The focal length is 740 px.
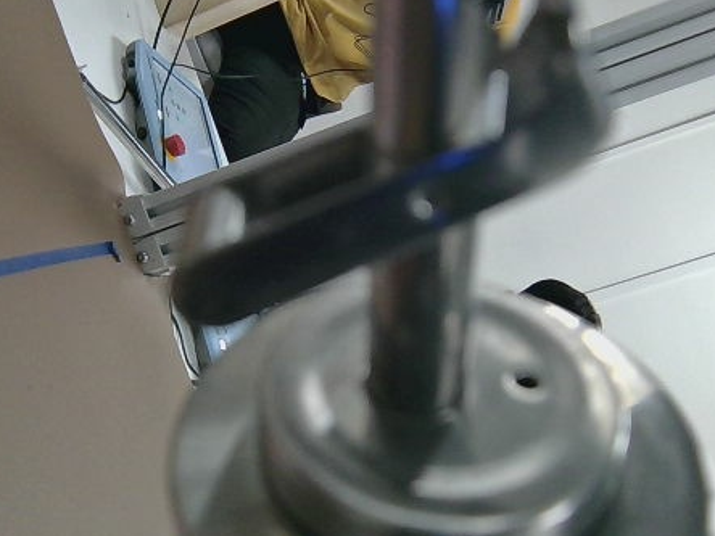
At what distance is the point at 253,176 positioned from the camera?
0.406 ft

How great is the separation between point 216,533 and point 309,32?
5.062 ft

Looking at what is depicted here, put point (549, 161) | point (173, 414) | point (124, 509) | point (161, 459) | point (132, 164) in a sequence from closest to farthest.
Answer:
point (549, 161)
point (124, 509)
point (161, 459)
point (173, 414)
point (132, 164)

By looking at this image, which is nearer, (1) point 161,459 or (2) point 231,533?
(2) point 231,533

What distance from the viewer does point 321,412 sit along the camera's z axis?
131 mm

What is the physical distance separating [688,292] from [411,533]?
100.14 inches

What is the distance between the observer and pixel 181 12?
4.020 ft

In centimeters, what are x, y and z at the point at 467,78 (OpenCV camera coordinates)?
(1.6, -2.7, 10.9)

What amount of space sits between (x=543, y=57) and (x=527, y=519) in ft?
0.233

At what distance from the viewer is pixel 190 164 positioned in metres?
1.044

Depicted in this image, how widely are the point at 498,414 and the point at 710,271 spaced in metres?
2.533

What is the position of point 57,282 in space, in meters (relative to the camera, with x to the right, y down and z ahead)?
(-0.205, 0.010, 0.499)

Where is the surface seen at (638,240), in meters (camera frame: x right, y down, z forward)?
(0.900, -0.088, 2.433)

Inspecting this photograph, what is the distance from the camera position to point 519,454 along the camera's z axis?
0.125m

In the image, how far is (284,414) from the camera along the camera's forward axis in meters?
0.131

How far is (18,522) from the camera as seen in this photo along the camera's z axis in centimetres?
39.1

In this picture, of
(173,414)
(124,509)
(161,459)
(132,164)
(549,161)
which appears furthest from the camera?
(132,164)

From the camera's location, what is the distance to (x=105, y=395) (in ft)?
1.680

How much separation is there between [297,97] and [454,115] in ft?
4.986

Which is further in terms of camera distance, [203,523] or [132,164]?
[132,164]

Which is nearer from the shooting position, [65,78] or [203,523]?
[203,523]

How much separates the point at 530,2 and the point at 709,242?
2513mm

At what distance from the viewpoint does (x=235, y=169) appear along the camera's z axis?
0.591 m
